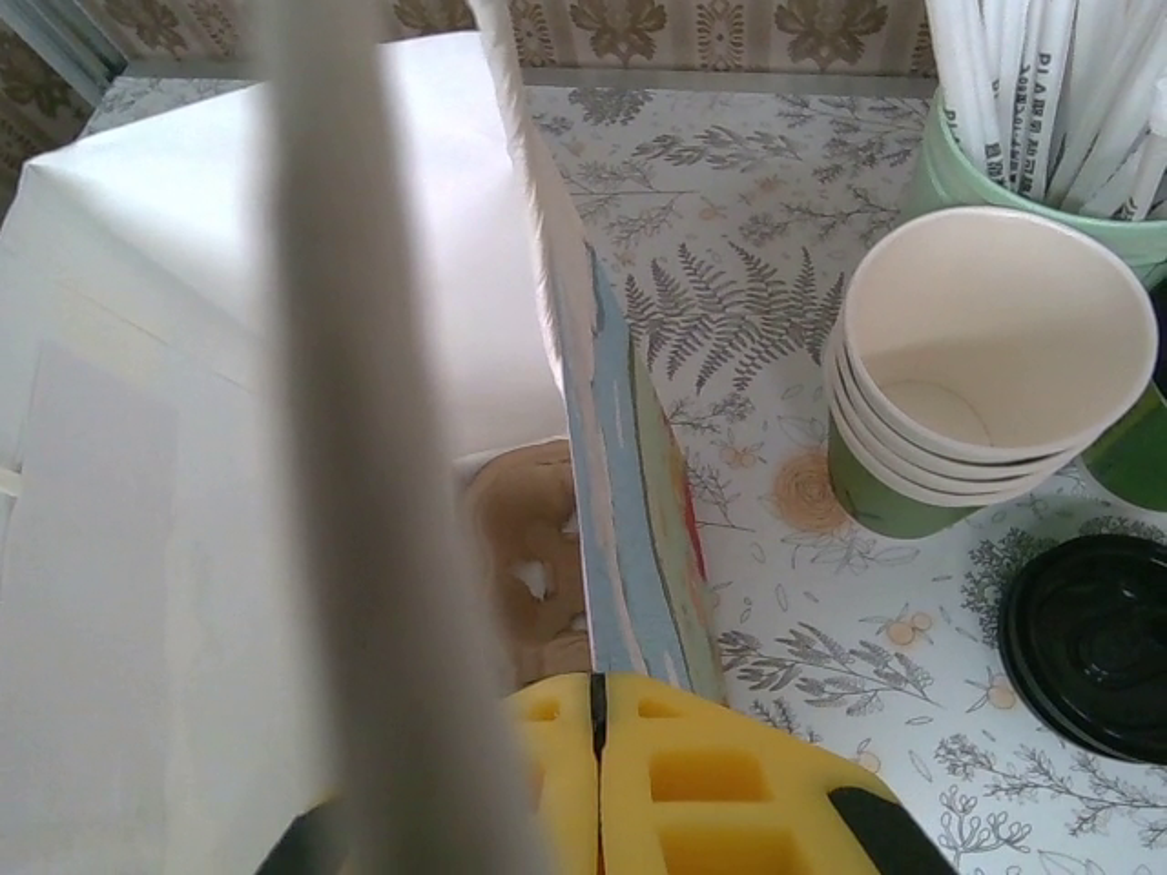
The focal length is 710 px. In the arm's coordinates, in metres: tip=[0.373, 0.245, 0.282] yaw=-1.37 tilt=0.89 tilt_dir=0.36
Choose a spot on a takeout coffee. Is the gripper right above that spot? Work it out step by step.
Takeout coffee: pixel (1094, 646)
Going straight down, the gripper lands at: (708, 746)
Error right in the image ≈ 0.167 m
Error up in the image ≈ 0.033 m
Image right, in the arm's axes = (cos(yaw), sin(yaw)) = (cos(-1.37), sin(-1.37)) = (0.199, -0.980)
Image up, in the arm's axes = (-sin(yaw), cos(yaw)) = (0.980, 0.199)
Move = error right × image right + error up × image up = 0.167 × (0.199, -0.980) + 0.033 × (0.980, 0.199) = (0.066, -0.157) m
Goal = tip + move = (0.373, 0.245) + (0.066, -0.157) = (0.439, 0.088) m
Length of the move = √(0.066² + (-0.157)²) = 0.170 m
Lined up (within 0.02 m)? 0.170 ≥ 0.02, so no
